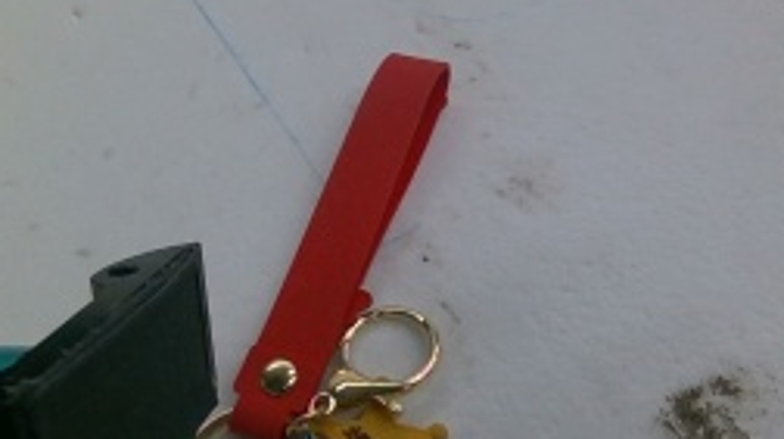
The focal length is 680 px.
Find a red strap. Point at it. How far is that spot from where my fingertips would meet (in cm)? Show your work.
Where the fingertips would meet: at (502, 284), depth: about 11.4 cm
Red strap: at (322, 297), depth: about 15.9 cm
Ahead = object depth - fingertip depth = 15.9 - 11.4 = 4.5 cm
Right of the fingertips: about -3.9 cm
Down from the fingertips: about 0.6 cm
Distance = sqrt(ahead^2 + right^2 + down^2) = sqrt(4.5^2 + (-3.9)^2 + 0.6^2) = 6.0 cm
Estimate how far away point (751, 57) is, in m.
0.216
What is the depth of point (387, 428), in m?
0.150
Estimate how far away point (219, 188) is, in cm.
18.3
